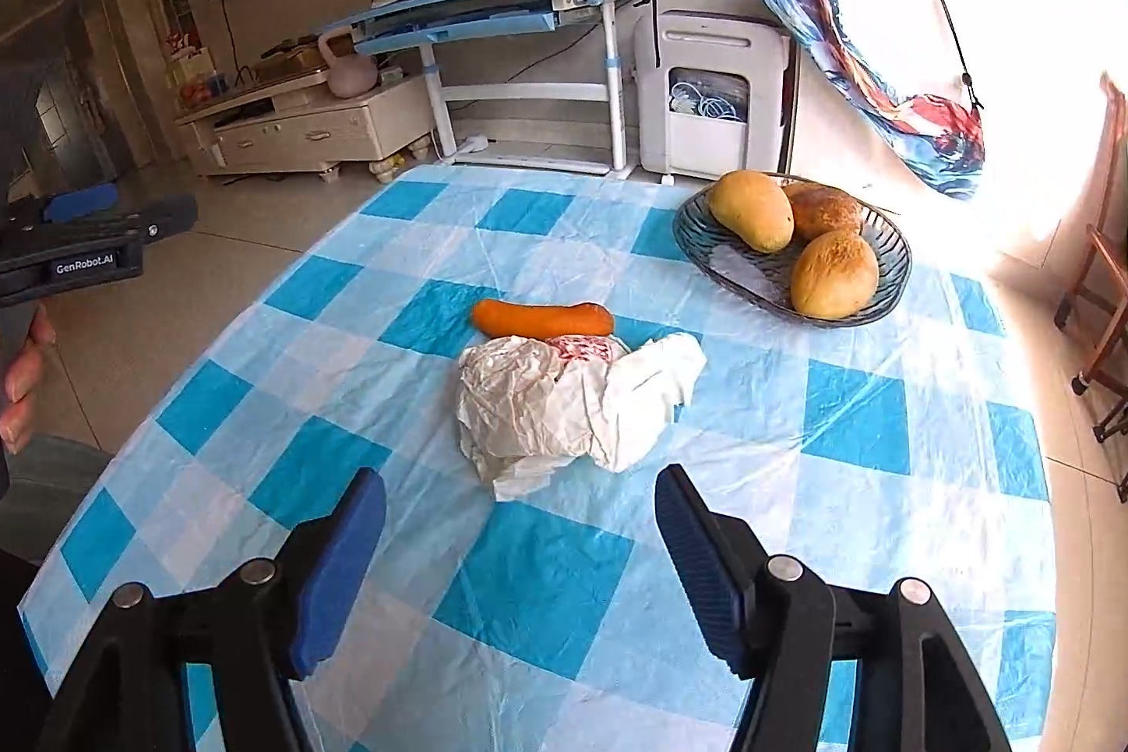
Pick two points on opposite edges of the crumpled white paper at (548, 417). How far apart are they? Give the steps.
Physical size ≈ 8.8 cm
Endpoints: (457, 420), (676, 414)
Apparent size = √((676 - 457)² + (420 - 414)²) = 219 px
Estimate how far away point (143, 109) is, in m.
2.693
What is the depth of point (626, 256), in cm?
28.0
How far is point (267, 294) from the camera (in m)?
0.311
